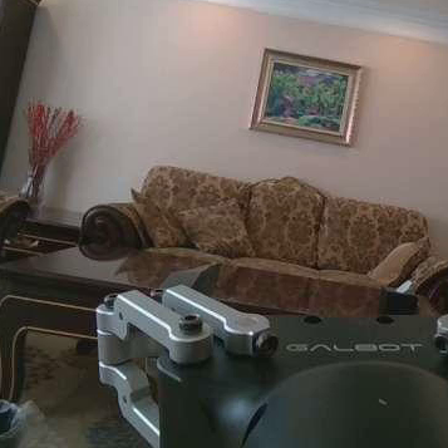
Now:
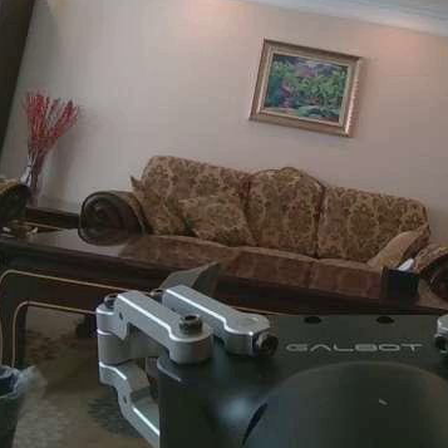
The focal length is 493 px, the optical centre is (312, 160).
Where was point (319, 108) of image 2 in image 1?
[319, 117]
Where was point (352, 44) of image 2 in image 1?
[352, 53]
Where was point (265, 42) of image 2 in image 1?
[266, 51]
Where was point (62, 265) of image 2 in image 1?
[61, 290]
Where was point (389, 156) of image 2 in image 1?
[390, 165]
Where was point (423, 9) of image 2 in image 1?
[424, 18]
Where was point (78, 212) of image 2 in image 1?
[78, 225]
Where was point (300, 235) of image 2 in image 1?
[300, 246]
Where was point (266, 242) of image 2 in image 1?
[266, 253]
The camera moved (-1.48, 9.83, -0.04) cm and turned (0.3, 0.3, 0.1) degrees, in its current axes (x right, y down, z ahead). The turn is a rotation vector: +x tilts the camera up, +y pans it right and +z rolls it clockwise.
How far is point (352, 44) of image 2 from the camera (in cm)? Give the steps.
In image 1: (352, 53)
Lens distortion: small
Corrected for the turn = (352, 53) rotated by (-0.3, -0.3, -0.1) degrees = (349, 56)
Disparity in y = 56 - 44 = 12 px
Pixels from centre = 56 - 160 = -104 px
Depth = (focal length * move down - pixels from centre * move ahead) / disparity = (493 * 9.83 - (-104) * (-0.04)) / 12 = (4846.19 - 4.16) / 12 = 4842.03 / 12 = 403.5 cm
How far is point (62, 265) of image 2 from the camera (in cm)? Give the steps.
In image 1: (61, 290)
Lens distortion: small
Corrected for the turn = (61, 290) rotated by (-0.3, -0.3, -0.1) degrees = (58, 294)
Disparity in y = 294 - 265 = 29 px
Pixels from centre = 294 - 160 = 134 px
Depth = (focal length * move down - pixels from centre * move ahead) / disparity = (493 * 9.83 - 134 * (-0.04)) / 29 = (4846.19 - (-5.36)) / 29 = 4851.55 / 29 = 167.3 cm
